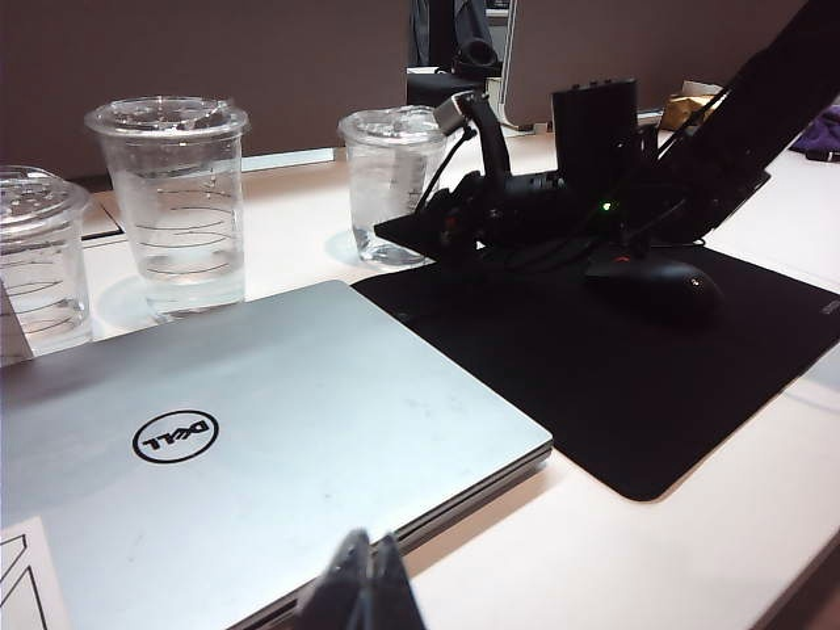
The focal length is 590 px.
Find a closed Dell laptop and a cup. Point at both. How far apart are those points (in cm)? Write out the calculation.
Closed Dell laptop: at (263, 432), depth ~ 31.2 cm
Cup: at (387, 171), depth ~ 48.2 cm
Gap in the image plane ~ 18.6 cm
Depth gap = 48.2 - 31.2 = 17.0 cm
Distance = sqrt(gap in the image plane**2 + depth gap**2) = sqrt(18.6**2 + 17.0**2) = 25.2 cm
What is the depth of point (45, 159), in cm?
61.3
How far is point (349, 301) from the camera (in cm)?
44.2
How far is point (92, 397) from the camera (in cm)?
32.9
